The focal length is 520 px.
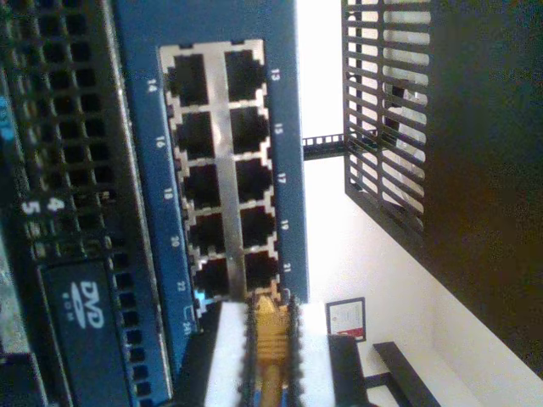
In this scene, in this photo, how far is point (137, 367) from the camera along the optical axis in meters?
0.141

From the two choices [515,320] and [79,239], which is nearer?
[79,239]

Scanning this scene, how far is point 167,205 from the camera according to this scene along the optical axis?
136 millimetres

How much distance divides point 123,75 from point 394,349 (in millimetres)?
4120

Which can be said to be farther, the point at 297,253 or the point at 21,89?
the point at 297,253

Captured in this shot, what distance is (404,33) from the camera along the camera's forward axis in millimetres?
408

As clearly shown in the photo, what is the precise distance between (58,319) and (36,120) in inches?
1.95

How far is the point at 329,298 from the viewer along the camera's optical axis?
3696 millimetres

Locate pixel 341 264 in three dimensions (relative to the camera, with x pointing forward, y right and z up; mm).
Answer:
(3632, 448, -448)

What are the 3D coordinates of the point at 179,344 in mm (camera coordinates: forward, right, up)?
(151, -29, -42)

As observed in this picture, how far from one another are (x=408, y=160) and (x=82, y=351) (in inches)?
13.34

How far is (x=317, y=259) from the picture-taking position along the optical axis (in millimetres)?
3565

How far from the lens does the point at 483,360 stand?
136.49 inches

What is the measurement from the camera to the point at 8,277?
12.1 centimetres

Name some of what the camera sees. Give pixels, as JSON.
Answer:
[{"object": "cable", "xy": [270, 339]}]

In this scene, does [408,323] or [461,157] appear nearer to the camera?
[461,157]

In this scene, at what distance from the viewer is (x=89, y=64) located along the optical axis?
112 mm

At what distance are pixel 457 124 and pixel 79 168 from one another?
28.1 centimetres
